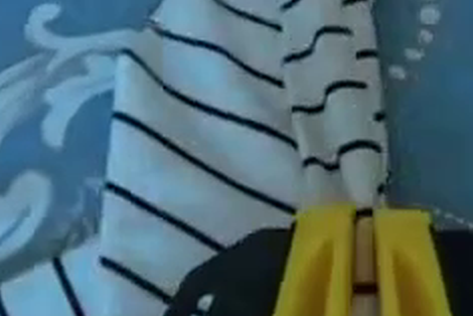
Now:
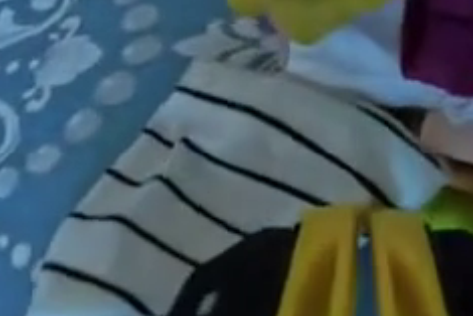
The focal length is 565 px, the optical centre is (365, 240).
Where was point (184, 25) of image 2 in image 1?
out of view
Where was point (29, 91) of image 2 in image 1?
out of view
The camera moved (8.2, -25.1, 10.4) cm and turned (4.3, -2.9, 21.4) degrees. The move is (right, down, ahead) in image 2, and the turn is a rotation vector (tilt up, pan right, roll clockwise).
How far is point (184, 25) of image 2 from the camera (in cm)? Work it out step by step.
Match in image 1: out of view, so can't triangulate
Depth by eye ~ 35.8 cm
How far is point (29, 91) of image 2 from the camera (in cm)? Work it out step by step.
Match in image 1: out of view, so can't triangulate
Depth by eye ~ 34.5 cm
